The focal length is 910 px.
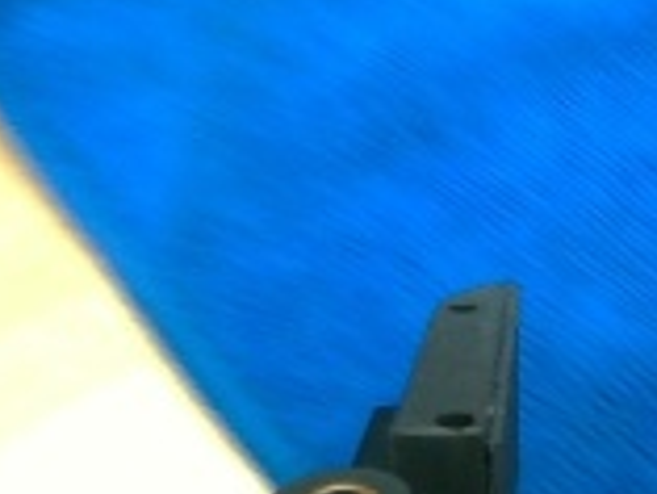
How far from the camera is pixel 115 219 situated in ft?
0.55

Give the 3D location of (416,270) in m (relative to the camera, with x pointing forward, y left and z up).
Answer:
(0.155, -0.015, -0.004)

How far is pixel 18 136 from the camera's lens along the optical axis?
0.591ft

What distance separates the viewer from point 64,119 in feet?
0.59

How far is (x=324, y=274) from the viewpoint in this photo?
15.7cm

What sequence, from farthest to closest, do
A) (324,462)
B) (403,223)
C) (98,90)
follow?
1. (98,90)
2. (403,223)
3. (324,462)

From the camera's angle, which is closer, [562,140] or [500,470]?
[500,470]

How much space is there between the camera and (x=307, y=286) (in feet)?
0.51

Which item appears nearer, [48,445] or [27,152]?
[48,445]

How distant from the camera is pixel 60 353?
6.20 inches

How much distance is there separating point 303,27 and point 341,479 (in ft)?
0.44

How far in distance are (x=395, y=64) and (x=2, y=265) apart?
0.08m

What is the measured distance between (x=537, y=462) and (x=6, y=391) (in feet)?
0.27

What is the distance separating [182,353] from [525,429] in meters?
0.06

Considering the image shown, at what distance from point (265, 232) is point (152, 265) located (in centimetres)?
1.9

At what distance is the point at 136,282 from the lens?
161 mm

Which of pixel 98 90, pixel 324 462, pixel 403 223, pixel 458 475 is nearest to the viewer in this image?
pixel 458 475

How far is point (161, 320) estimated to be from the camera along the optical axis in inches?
6.16

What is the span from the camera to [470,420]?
0.250ft

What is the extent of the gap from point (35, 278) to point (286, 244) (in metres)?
0.04

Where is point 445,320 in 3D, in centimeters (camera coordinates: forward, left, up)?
(9.7, -1.3, -0.8)

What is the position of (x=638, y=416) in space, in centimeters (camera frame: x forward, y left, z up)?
(13.5, -4.8, -2.6)

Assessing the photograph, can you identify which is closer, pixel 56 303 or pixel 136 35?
pixel 56 303
